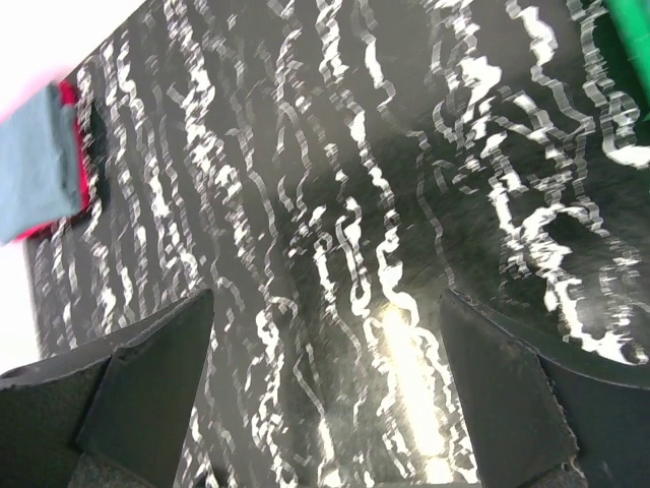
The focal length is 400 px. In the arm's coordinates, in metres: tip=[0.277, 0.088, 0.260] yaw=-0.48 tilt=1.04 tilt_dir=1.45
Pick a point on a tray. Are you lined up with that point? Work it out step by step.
Tray: at (629, 31)
Where the gripper would land if lowered vertically: (467, 284)
Offset right in the picture ≈ 0.127 m
Offset up in the picture ≈ 0.189 m
Picture right, in the arm's axes = (cos(yaw), sin(yaw)) = (cos(-0.48), sin(-0.48)) = (0.887, -0.462)
Picture up, in the arm's axes = (-sin(yaw), cos(yaw)) = (0.462, 0.887)
Move = offset right × picture right + offset up × picture up = 0.127 × (0.887, -0.462) + 0.189 × (0.462, 0.887) = (0.200, 0.109) m
Target = tip + move = (0.277, 0.088) + (0.200, 0.109) = (0.477, 0.197) m
Distance to move = √(0.200² + 0.109²) = 0.228 m
Lined up (within 0.02 m)? 0.228 ≥ 0.02, so no
